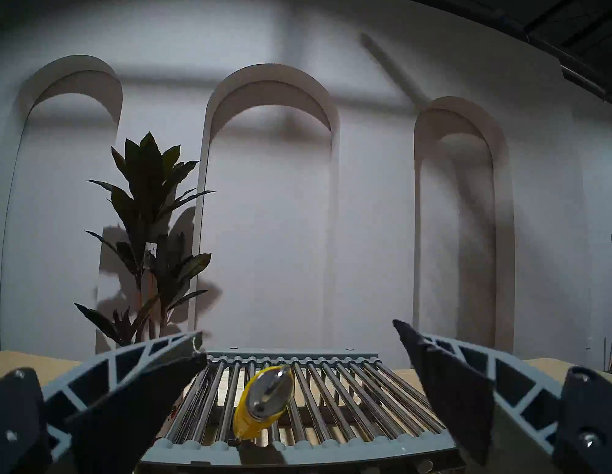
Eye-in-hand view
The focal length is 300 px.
> In this picture, how far from the camera is point (539, 42)?
7.6 ft.
> For this image, determine the depth of point (494, 125).
6.8 ft.
> Between point (563, 84) and point (186, 59), which is further from where the shot was taken?
Point (563, 84).
> Depth of point (176, 138) from the viewer?
5.4 ft.
> 10 ft: is point (213, 210) farther than that from the camera?
No.
> How far is point (451, 214) from where the picture was taken?
6.9 ft.
